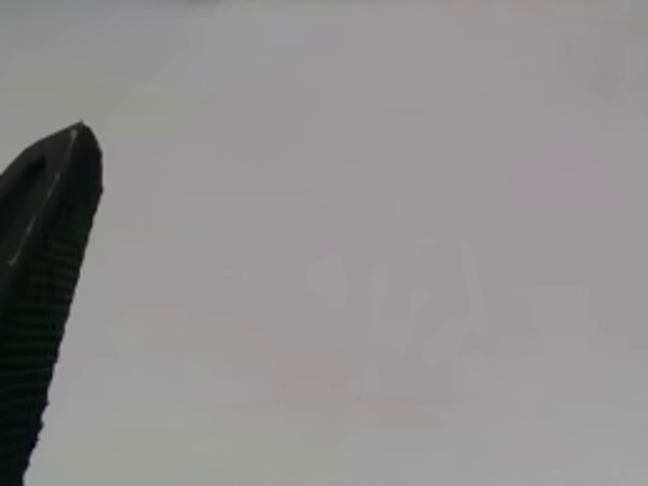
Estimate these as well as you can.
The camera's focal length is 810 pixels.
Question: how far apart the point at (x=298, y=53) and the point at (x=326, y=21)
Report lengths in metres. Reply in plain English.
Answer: The distance is about 0.036 m.

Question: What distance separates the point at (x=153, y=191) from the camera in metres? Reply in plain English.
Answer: It's roughly 0.342 m from the lens.

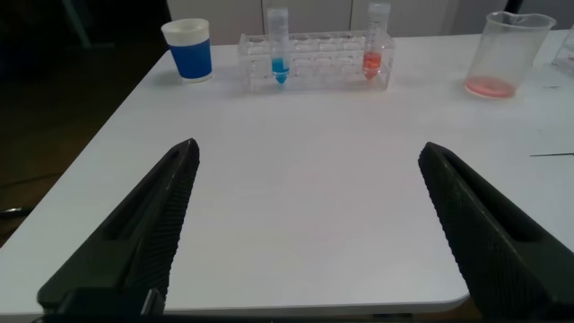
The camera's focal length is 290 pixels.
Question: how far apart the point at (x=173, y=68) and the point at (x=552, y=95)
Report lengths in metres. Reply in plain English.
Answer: The distance is about 0.644 m.

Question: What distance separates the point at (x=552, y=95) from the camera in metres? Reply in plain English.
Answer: It's roughly 0.435 m from the lens.

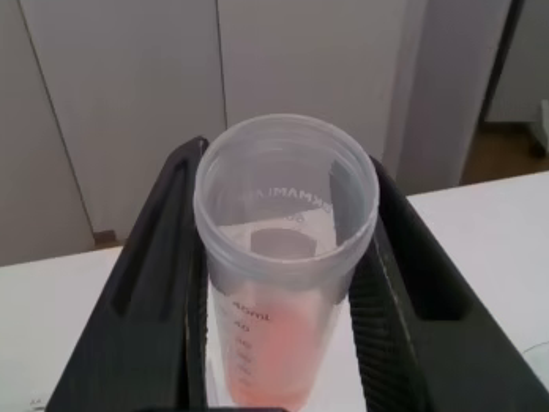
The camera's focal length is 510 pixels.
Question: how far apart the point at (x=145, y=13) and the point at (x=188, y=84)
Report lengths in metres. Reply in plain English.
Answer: The distance is about 0.187 m.

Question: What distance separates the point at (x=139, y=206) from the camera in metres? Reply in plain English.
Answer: It's roughly 1.329 m from the lens.

